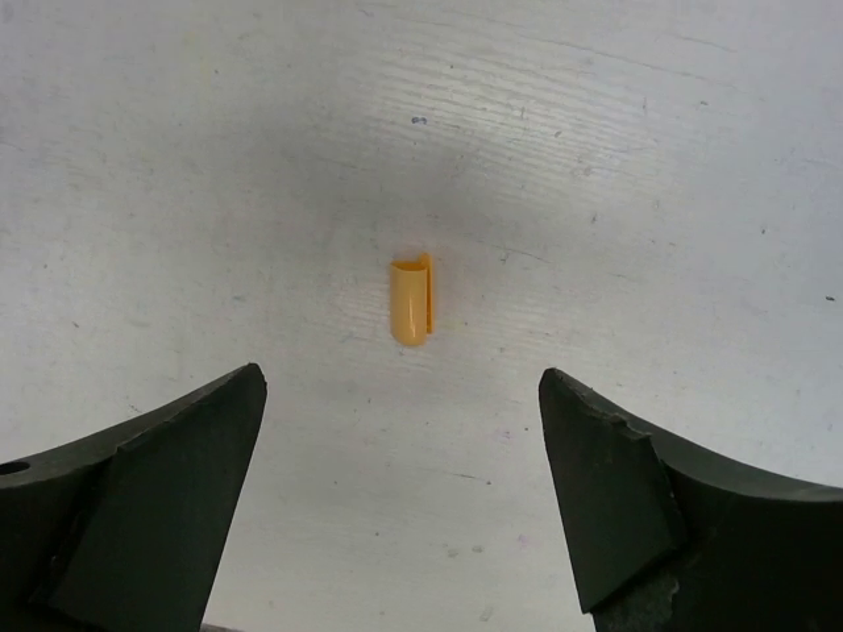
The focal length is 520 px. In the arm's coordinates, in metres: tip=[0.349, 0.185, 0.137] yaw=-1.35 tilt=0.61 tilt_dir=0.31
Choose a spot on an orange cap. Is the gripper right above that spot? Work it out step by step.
Orange cap: pixel (411, 277)
Going straight down, the gripper lands at: (423, 299)
Gap right in the picture ≈ -0.006 m
Gap up in the picture ≈ 0.012 m
Picture right, in the arm's axes = (cos(yaw), sin(yaw)) = (cos(-1.35), sin(-1.35)) = (0.219, -0.976)
Picture up, in the arm's axes = (-sin(yaw), cos(yaw)) = (0.976, 0.219)
Move = gap right * picture right + gap up * picture up = -0.006 * (0.219, -0.976) + 0.012 * (0.976, 0.219) = (0.010, 0.008) m
Target = tip + move = (0.349, 0.185) + (0.010, 0.008) = (0.359, 0.193) m
Distance to move = sqrt(0.010^2 + 0.008^2) = 0.013 m
Lined up (within 0.02 m)? 0.013 < 0.02, so yes
